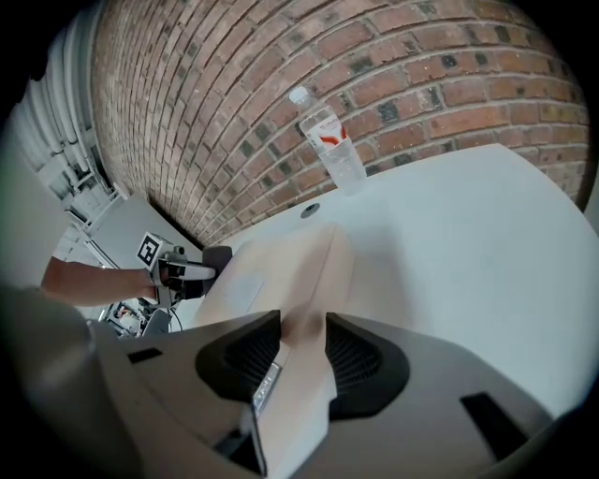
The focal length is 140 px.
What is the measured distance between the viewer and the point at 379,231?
0.186m

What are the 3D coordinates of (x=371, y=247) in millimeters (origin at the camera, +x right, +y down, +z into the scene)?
(94, 6, 180)

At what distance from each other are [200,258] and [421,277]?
1311 millimetres

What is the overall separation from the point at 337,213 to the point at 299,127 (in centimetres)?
22.9

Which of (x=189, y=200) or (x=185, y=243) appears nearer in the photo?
(x=189, y=200)

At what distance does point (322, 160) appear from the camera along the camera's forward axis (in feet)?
0.849

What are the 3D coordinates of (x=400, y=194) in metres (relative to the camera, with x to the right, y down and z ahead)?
(0.166, -0.083, 0.204)

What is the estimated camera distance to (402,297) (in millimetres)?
116

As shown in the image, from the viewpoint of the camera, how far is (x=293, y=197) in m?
0.452

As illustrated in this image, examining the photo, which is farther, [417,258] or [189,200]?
[189,200]

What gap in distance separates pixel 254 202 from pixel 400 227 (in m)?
0.500

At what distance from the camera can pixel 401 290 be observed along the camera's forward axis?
12.2cm

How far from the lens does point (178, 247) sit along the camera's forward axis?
27.3cm

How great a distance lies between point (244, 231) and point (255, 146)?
0.401m

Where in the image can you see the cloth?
(245, 292)

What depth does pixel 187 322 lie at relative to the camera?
403 mm

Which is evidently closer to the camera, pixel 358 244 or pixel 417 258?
pixel 417 258

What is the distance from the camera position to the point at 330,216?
11.23 inches
